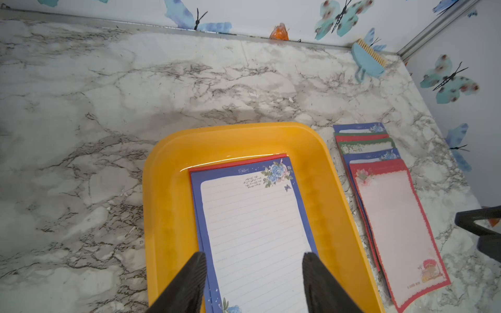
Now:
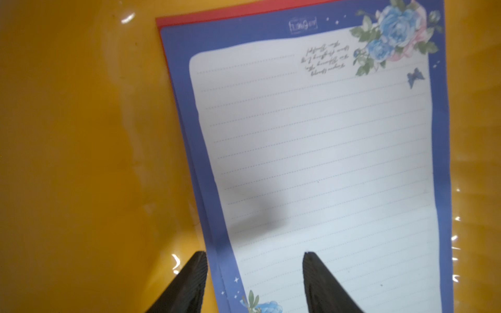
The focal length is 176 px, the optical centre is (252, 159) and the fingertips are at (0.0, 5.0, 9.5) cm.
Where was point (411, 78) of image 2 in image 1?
[286, 188]
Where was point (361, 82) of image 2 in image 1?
[267, 189]
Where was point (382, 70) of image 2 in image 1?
[274, 185]
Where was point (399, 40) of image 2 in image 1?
[279, 175]
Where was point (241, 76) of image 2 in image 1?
[221, 189]
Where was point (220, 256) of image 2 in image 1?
[208, 275]
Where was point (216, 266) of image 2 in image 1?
[207, 282]
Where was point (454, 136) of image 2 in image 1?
[307, 210]
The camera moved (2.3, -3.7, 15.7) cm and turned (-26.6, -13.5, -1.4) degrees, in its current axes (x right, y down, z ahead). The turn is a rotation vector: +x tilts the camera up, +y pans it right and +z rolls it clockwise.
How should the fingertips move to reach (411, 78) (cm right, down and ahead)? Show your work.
Same point in image 1: (286, 188)
Lens distortion: small
With the camera's turn undone = (286, 188) rotated by (26.6, 13.5, 1.4) degrees = (335, 104)
Parallax in x = 335 - 411 = -76 px
Pixels from centre = 335 - 252 = 83 px
Depth = (focal length · move right - pixels from centre · move ahead) / parallax = (176 · 2.3 - 83 · 15.7) / (-76) = (404.8 - 1303.1) / (-76) = -898.3 / (-76) = 11.8 cm
Right of the camera ≈ 10.7 cm
Down from the camera ≈ -5.1 cm
Offset = (right, down, depth) - fingertips = (10.7, -5.1, 11.8) - (0.0, 5.0, 9.5) = (10.7, -10.1, 2.3) cm
Between the fingers? no
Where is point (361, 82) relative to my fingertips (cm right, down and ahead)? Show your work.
Same point in image 1: (267, 189)
Lens distortion: small
With the camera's turn undone = (267, 189) rotated by (26.6, 13.5, 1.4) degrees = (313, 105)
Parallax in x = 313 - 361 = -48 px
Pixels from centre = 313 - 252 = 61 px
Depth = (focal length · move right - pixels from centre · move ahead) / parallax = (176 · 2.3 - 61 · 15.7) / (-48) = (404.8 - 957.7) / (-48) = -552.9 / (-48) = 11.5 cm
Right of the camera ≈ 7.1 cm
Down from the camera ≈ -4.8 cm
Offset = (right, down, depth) - fingertips = (7.1, -4.8, 11.5) - (0.0, 5.0, 9.5) = (7.1, -9.8, 2.0) cm
Between the fingers? no
